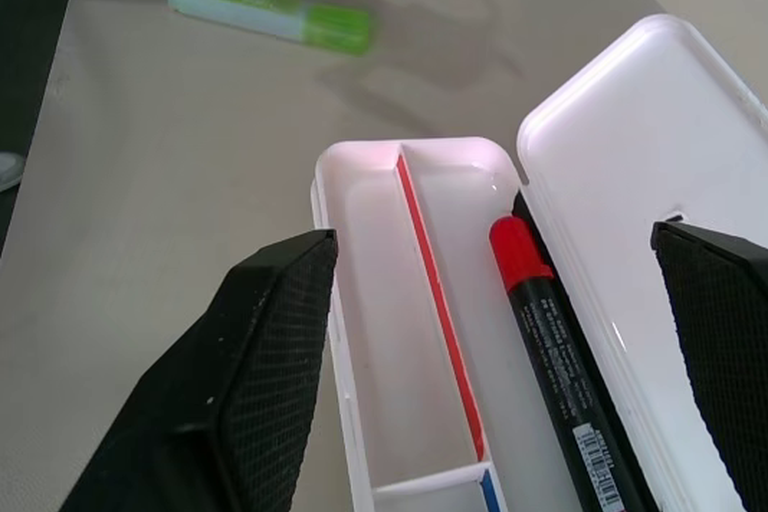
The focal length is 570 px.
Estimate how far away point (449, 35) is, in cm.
34.8
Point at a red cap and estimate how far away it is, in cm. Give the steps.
Pixel: (515, 252)
Opposite edges: (496, 258), (535, 245)
Apparent span = √((535 - 496)² + (258 - 245)²) = 41 px
Real span ≈ 1.7 cm
Depth = focal length · real span / apparent span = 570 · 1.7 / 41 = 23.6 cm
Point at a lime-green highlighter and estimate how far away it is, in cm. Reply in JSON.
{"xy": [337, 29], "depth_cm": 31.9}
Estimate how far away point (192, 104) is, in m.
0.276
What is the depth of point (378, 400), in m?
0.198
